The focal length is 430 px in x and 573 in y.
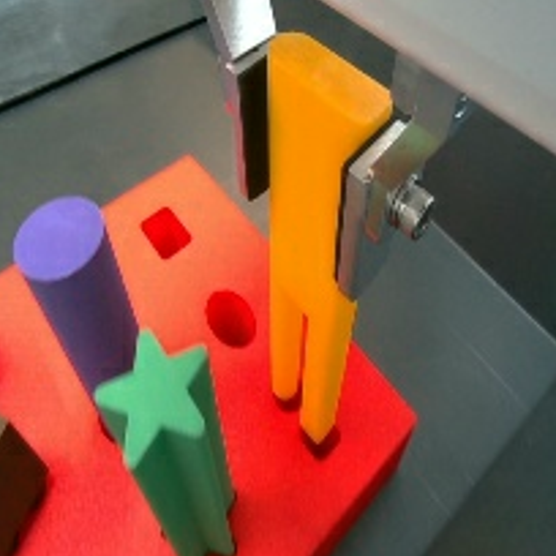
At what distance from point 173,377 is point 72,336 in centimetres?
6.3

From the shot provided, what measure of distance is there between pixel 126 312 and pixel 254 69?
3.84 inches

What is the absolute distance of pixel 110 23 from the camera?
500mm

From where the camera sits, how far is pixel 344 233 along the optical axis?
0.388 ft

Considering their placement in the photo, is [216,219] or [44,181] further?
[44,181]

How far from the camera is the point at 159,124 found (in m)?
0.45

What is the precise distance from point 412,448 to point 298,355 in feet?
0.37

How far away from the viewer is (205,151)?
424 mm

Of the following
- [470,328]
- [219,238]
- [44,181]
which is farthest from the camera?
[44,181]

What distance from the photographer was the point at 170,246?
0.33m

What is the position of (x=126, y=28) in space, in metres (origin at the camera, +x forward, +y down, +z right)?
(0.507, -0.218, -0.176)

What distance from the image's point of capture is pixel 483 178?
0.33 metres

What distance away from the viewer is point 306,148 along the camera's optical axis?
0.13 metres

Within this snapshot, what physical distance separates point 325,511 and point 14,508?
143 mm

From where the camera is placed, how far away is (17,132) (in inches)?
17.34

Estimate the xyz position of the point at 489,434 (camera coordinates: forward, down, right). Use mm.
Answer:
(277, 79, 142)

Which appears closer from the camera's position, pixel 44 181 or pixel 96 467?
pixel 96 467

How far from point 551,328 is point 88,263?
12.62 inches

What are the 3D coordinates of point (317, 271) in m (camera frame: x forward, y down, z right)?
(0.152, -0.002, 0.014)

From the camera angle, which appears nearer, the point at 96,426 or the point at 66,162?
the point at 96,426

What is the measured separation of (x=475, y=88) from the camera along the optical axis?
7.0 centimetres

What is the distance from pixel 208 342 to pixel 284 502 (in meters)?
0.09

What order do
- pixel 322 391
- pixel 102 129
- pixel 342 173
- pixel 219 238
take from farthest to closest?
1. pixel 102 129
2. pixel 219 238
3. pixel 322 391
4. pixel 342 173
